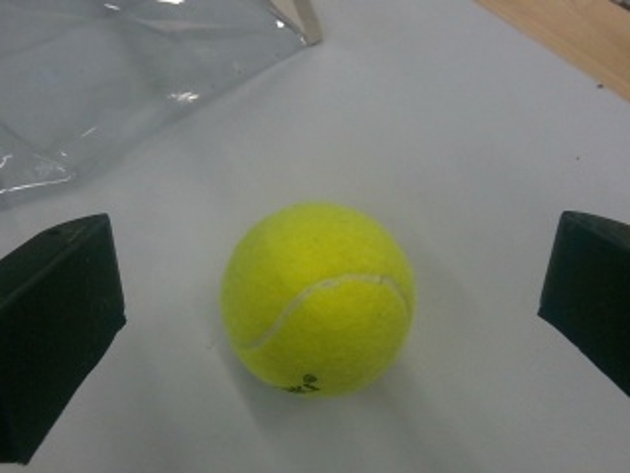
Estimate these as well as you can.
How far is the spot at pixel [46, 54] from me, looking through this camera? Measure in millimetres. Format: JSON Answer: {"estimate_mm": 264}
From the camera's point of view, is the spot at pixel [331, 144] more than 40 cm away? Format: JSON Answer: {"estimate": false}
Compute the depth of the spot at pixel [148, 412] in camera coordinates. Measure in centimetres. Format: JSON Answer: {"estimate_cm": 16.7}
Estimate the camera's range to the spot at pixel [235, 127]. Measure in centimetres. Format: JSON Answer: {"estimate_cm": 23.5}
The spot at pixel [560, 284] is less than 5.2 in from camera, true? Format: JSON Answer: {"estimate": true}
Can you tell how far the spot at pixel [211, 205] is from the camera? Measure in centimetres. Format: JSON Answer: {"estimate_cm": 21.2}
